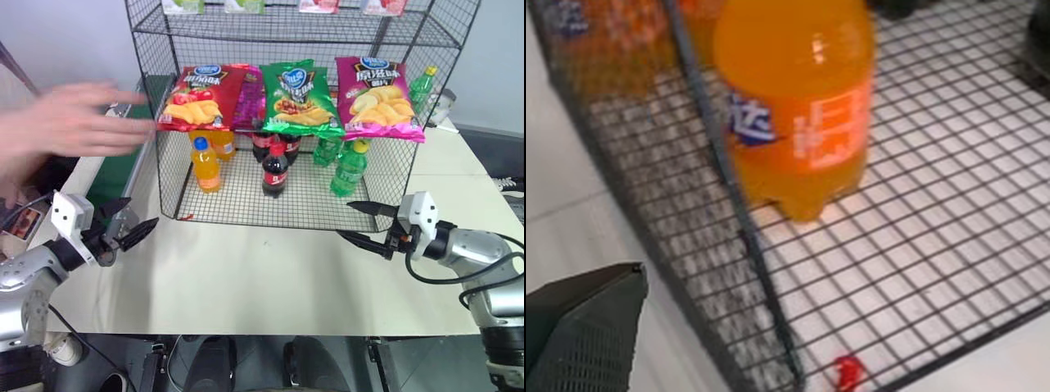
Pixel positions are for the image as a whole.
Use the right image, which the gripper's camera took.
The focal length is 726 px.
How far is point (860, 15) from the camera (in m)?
0.26
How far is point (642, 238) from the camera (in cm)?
28.8
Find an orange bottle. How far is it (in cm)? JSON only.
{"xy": [792, 0], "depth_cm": 23.6}
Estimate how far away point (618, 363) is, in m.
0.09
